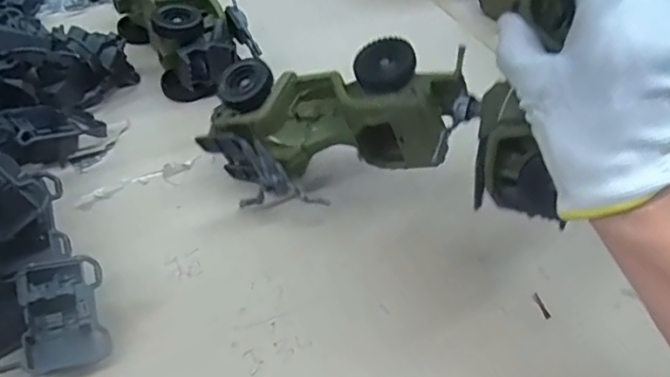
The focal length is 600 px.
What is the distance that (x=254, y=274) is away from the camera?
444 millimetres

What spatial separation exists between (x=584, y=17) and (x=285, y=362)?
27.3 centimetres

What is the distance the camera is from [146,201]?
48.4cm

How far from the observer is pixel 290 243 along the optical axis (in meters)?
0.466

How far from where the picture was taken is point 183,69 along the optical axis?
53.2 cm

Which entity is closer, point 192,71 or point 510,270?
point 510,270

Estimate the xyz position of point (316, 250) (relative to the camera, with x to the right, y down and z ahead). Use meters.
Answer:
(-0.015, 0.049, 0.465)

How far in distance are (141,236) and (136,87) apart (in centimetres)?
18.5

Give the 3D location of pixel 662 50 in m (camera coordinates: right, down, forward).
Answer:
(0.150, -0.063, 0.274)

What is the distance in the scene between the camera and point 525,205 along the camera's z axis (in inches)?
14.96

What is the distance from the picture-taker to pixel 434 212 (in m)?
0.476

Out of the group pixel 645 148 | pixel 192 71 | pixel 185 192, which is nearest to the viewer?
pixel 645 148

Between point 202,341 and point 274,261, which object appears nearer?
point 202,341

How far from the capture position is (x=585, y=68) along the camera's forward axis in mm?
286

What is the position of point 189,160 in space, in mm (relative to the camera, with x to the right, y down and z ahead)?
(-126, -25, 516)

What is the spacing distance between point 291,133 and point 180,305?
0.490 feet

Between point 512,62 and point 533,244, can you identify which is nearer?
point 512,62

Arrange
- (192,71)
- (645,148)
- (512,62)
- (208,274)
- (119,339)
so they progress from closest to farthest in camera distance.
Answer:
1. (645,148)
2. (512,62)
3. (119,339)
4. (208,274)
5. (192,71)

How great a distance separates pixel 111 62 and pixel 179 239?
0.669 ft

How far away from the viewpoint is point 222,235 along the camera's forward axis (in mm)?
463

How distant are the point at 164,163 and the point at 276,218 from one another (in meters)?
0.115

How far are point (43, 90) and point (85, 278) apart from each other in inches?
8.77

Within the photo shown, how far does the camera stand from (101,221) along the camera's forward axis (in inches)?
18.44
